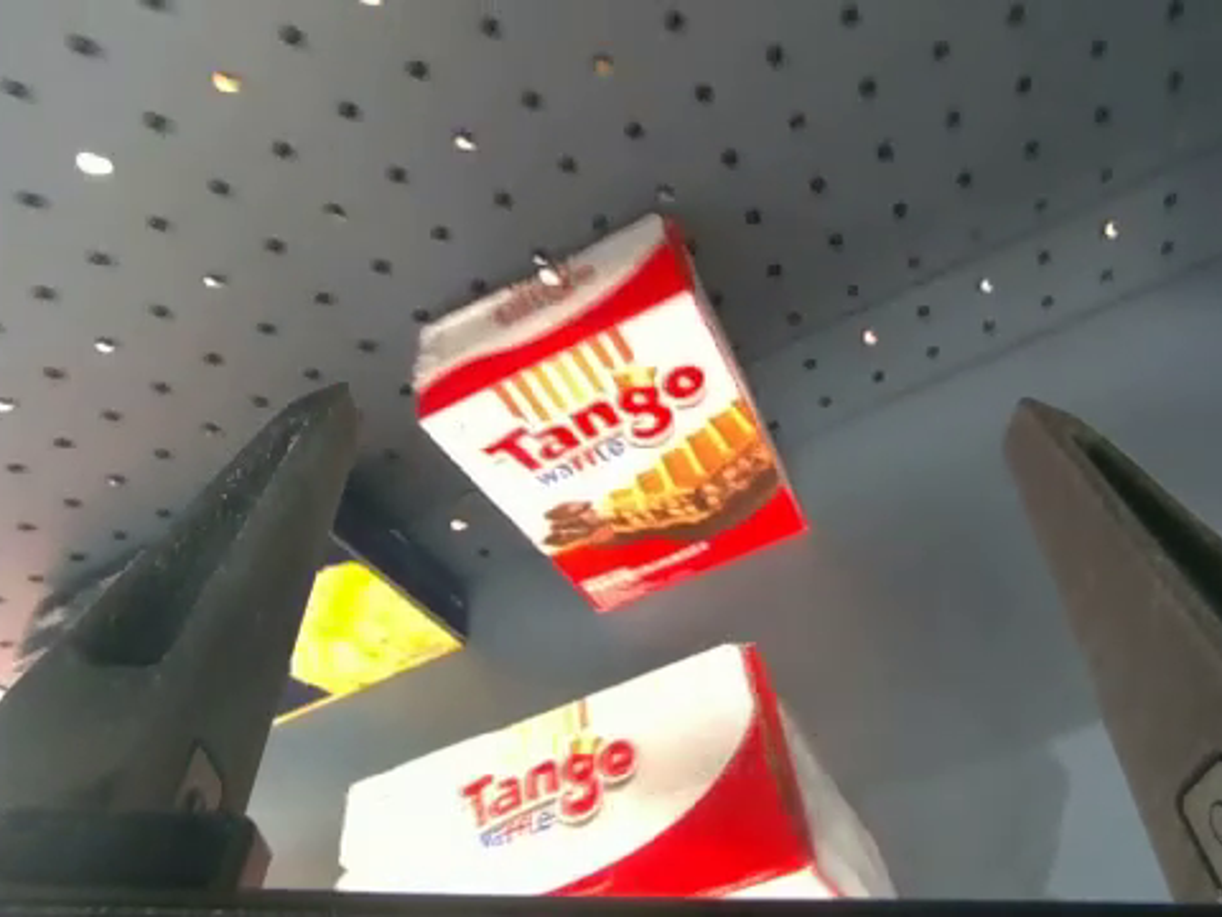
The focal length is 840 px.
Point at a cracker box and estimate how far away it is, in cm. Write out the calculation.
Position in the image: (589, 411)
Opposite edges: (477, 484), (737, 368)
Size in pixels = sqrt((737 - 477)^2 + (484 - 368)^2) = 285 px
Actual size: about 9.9 cm
Distance from the camera = focal length * actual size / size in pixels = 840 * 9.9 / 285 = 29.2 cm
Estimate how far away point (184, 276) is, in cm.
28.6
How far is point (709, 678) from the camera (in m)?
0.16
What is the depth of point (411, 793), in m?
0.18
